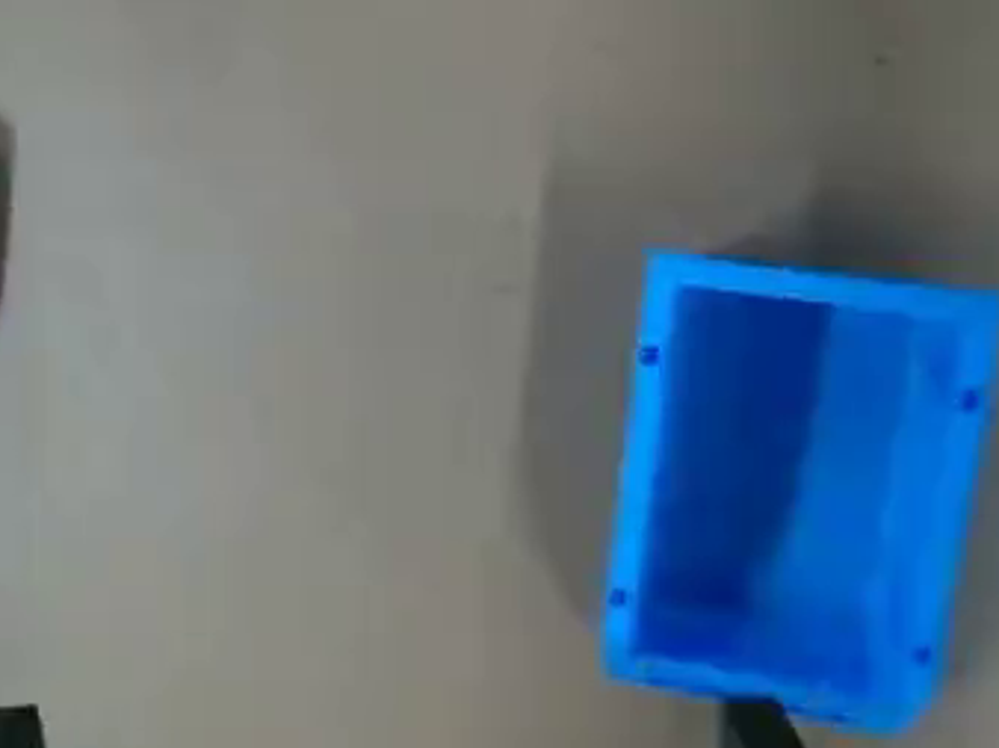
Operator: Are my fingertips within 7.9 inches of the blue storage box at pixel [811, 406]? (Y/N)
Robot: N
